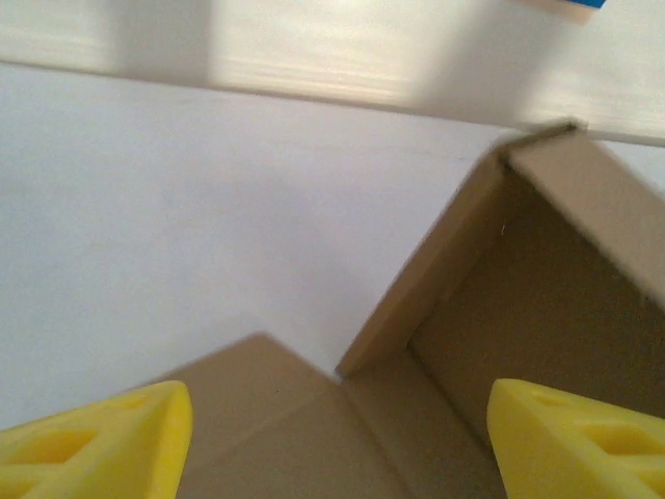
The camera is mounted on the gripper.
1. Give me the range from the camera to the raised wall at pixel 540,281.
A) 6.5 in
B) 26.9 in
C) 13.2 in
A
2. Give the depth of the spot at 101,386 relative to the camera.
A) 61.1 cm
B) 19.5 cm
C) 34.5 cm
B
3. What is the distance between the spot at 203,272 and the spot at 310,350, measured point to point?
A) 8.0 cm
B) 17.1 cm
A
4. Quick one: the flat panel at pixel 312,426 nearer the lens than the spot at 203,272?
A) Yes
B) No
A
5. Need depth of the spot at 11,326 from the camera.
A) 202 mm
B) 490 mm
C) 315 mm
A
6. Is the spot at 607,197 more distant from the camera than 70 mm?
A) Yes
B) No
A
